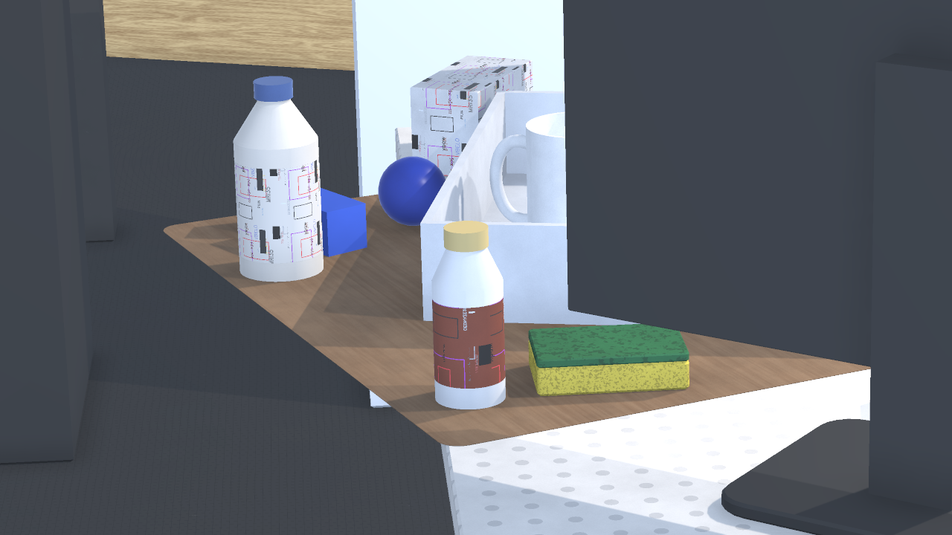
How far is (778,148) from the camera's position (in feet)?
5.770

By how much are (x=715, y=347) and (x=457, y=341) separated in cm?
22.1

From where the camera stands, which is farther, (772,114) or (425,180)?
(425,180)

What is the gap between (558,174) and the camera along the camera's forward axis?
2.183m

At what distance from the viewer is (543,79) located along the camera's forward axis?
3.628m

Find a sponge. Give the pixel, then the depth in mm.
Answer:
(608,360), 1957 mm

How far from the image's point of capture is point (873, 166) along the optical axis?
1.724m

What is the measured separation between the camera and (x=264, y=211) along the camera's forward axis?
2.208 m

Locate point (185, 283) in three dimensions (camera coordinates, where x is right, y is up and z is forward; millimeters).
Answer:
(-431, -24, 4278)

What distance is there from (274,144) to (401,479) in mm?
1359

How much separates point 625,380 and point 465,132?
1.847 feet

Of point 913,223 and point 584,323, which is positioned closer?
point 913,223

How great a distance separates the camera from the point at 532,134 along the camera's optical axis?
219.2cm

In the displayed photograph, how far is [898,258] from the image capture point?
5.579 feet

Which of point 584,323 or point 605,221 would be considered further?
point 584,323

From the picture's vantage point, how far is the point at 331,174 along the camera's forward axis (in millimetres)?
4831

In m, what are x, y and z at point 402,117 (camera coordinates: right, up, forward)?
(-0.092, 0.190, 3.630)

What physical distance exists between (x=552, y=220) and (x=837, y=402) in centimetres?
34.2
